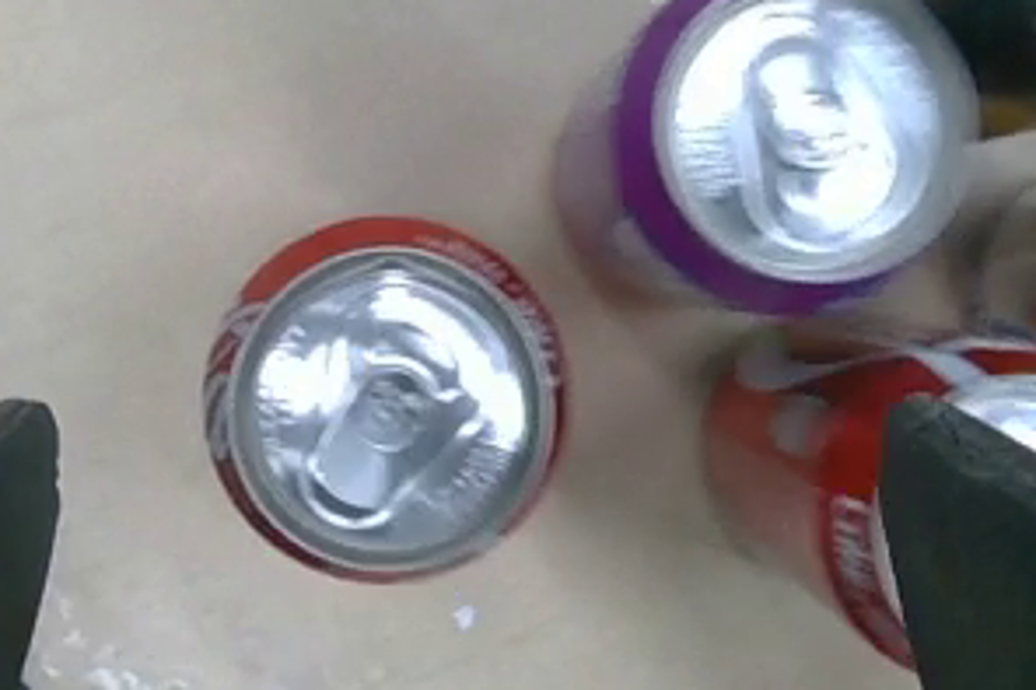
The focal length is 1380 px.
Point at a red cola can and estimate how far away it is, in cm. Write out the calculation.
Pixel: (390, 366)
Edges: (204, 399), (565, 399)
Apparent size = 565 - 204 = 361 px
Real size ≈ 6.1 cm
Distance from the camera = focal length * real size / apparent size = 1380 * 6.1 / 361 = 23.3 cm
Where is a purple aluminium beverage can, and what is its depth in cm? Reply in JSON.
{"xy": [771, 155], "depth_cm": 23.6}
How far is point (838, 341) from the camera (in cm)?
29.4
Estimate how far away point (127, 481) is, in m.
0.340
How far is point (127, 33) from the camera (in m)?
0.338
